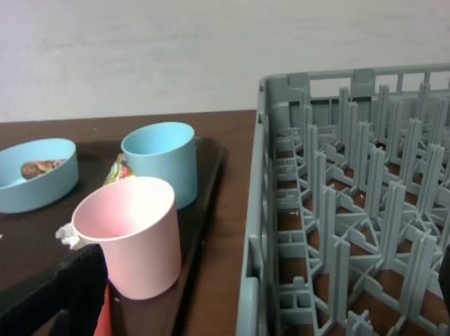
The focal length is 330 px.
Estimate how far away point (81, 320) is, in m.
0.081
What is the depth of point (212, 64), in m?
0.586
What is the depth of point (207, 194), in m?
0.396
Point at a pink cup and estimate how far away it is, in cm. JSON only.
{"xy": [123, 219], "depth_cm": 29.0}
